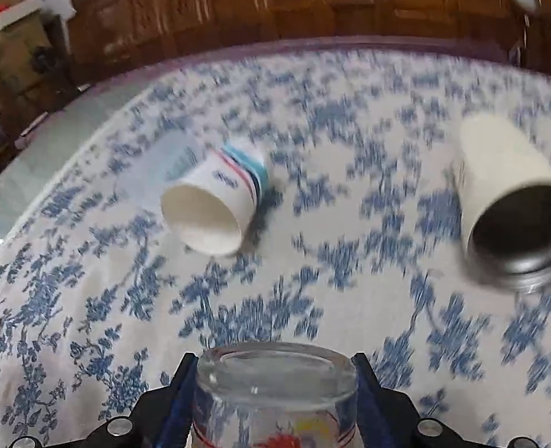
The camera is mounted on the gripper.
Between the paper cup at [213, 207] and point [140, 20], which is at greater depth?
Point [140, 20].
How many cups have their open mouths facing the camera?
Two
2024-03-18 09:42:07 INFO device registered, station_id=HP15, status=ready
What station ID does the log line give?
The station ID is HP15.
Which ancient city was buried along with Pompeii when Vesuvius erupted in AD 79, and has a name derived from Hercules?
Herculaneum
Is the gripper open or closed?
It is closed around an object, with its fingers held apart by it.
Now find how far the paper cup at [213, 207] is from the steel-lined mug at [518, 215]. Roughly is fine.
22 cm.
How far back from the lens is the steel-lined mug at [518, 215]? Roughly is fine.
19 cm.
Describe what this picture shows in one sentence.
A gripper holds a rounded, partly see-through container above a white cloth with a blue leafy pattern, where a few cups are lying on their sides.
